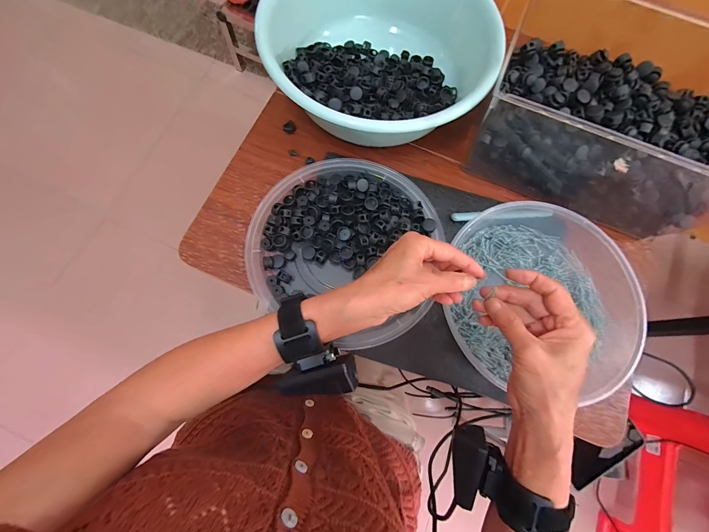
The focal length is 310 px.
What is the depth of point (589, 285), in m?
0.342
